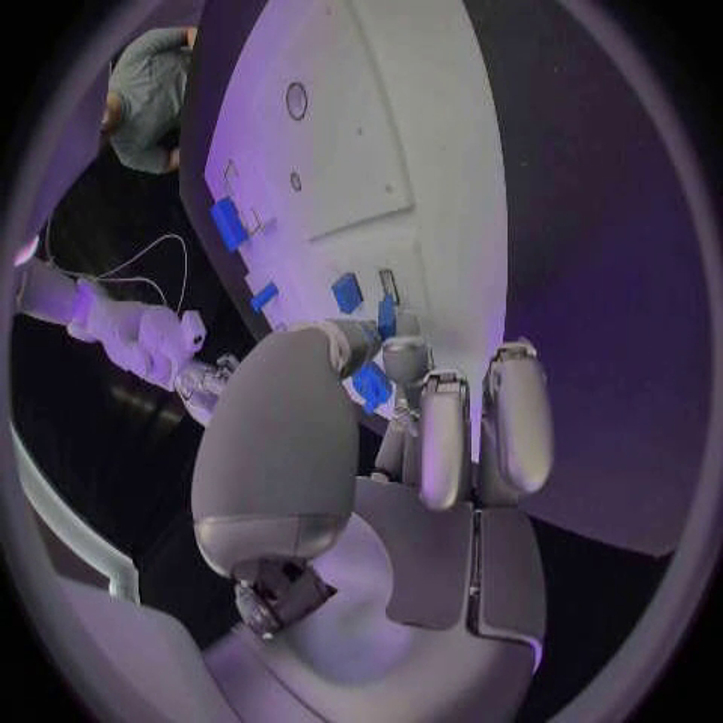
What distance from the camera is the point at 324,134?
9.6 cm

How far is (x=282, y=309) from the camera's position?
0.298 metres

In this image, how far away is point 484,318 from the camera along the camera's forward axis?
0.117m

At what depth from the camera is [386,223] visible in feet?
0.398

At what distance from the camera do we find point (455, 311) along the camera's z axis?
0.419 feet

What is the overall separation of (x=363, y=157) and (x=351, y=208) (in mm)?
30

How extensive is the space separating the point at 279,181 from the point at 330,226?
0.065 metres

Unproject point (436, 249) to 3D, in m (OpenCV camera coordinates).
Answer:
(0.043, -0.054, 0.111)

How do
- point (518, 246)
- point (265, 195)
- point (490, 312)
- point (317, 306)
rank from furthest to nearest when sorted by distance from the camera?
point (317, 306) > point (265, 195) > point (490, 312) > point (518, 246)

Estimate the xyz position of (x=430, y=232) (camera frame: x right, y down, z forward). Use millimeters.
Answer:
(38, -61, 107)

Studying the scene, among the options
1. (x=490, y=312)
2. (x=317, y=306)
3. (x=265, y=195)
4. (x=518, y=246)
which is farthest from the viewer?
(x=317, y=306)

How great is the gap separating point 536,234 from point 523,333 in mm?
52

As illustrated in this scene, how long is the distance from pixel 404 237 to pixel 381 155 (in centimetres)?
4.2

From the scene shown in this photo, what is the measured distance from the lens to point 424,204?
0.326ft

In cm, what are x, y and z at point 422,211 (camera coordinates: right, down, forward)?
(3.3, -6.9, 10.3)

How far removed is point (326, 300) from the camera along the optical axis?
0.213m

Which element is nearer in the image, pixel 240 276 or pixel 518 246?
pixel 518 246

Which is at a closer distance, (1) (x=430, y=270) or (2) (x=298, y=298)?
(1) (x=430, y=270)

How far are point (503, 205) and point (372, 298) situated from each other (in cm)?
10.8

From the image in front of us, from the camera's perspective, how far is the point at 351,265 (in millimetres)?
155

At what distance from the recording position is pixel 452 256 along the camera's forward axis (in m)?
0.108

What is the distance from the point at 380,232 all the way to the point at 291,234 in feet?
0.345

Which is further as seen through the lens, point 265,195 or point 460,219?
point 265,195
